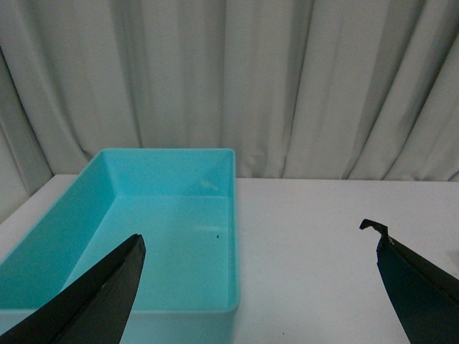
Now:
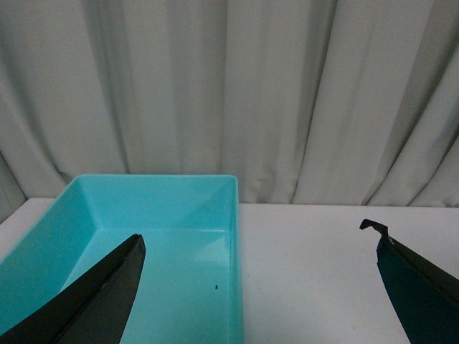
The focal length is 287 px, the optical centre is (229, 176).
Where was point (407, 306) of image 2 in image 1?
on the gripper
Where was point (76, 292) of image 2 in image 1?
on the gripper
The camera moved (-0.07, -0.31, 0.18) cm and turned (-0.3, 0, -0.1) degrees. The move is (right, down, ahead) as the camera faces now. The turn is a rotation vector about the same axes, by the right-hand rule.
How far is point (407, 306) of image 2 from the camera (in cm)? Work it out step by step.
Same point in image 1: it moves with the camera, so can't triangulate
Depth: about 8.5 cm
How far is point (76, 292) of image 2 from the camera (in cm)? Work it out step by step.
Same point in image 1: it moves with the camera, so can't triangulate
Depth: about 7.0 cm
